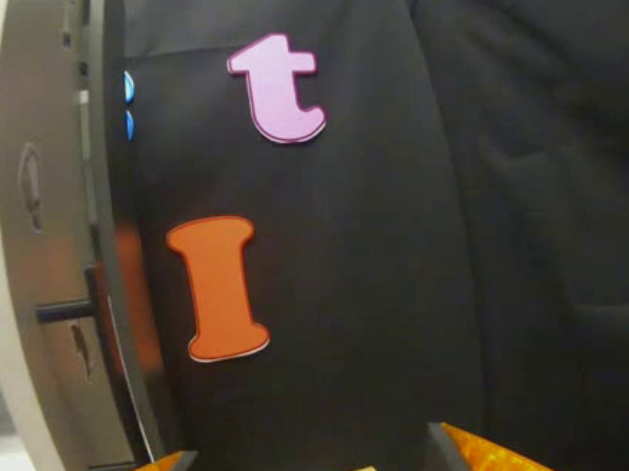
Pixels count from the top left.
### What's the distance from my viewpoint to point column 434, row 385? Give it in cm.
It's 100.1 centimeters away.

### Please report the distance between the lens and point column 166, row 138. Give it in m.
Its depth is about 0.857 meters.

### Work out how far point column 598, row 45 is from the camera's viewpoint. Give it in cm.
Its depth is about 67.1 centimeters.

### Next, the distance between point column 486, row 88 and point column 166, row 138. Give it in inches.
~28.9 inches

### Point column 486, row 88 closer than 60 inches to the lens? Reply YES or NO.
YES

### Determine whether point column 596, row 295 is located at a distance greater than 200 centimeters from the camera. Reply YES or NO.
NO

